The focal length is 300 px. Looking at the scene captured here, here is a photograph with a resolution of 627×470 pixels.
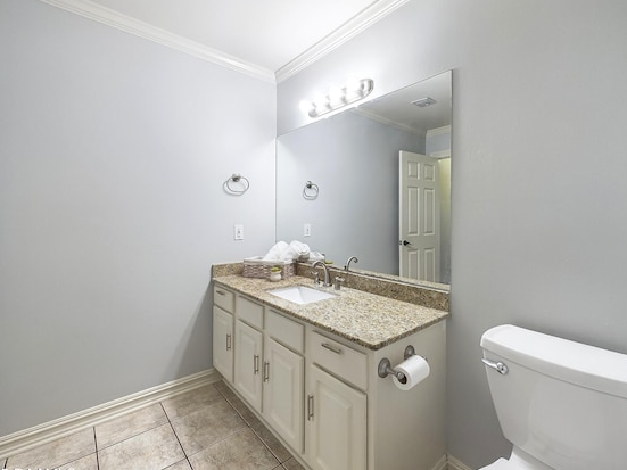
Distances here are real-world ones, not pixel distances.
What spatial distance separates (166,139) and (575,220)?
2.25 meters

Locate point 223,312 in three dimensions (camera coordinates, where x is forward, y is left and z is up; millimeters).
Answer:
(2076, 614, -528)

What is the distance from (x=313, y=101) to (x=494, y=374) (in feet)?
6.33

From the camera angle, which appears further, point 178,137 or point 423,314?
point 178,137

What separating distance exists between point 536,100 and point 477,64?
0.32 m

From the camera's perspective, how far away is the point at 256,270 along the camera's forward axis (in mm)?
2212

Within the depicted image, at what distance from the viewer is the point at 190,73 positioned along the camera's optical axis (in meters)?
2.09

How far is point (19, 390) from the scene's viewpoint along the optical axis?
1.64 m

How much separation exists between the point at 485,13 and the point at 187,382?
2.75m

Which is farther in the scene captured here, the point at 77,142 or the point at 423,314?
the point at 77,142

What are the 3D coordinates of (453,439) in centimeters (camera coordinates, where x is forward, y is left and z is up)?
(142, -67, -98)

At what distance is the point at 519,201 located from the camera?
117 cm

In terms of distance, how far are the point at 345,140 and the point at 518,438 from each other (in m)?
1.75

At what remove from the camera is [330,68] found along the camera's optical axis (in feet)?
6.59

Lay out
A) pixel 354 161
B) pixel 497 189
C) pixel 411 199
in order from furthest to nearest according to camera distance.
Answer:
pixel 354 161 → pixel 411 199 → pixel 497 189

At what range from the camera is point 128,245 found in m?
1.90

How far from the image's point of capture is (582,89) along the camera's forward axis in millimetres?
1002

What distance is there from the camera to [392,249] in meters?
1.70

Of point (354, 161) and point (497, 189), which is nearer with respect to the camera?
point (497, 189)

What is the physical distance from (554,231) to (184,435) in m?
2.09

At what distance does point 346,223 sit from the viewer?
2045 mm

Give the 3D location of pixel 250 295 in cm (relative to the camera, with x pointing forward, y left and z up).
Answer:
(171, 35, -34)

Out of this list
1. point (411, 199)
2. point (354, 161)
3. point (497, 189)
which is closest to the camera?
point (497, 189)
